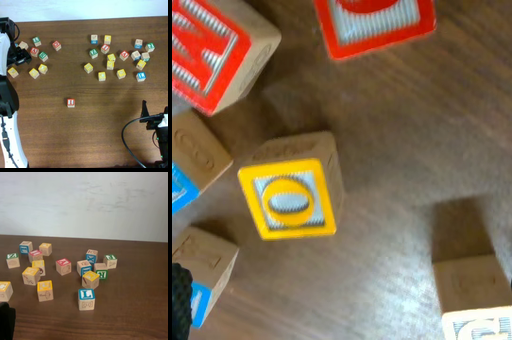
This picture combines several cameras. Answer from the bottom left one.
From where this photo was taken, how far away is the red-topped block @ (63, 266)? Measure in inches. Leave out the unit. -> 15.7
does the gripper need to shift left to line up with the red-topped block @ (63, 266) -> yes
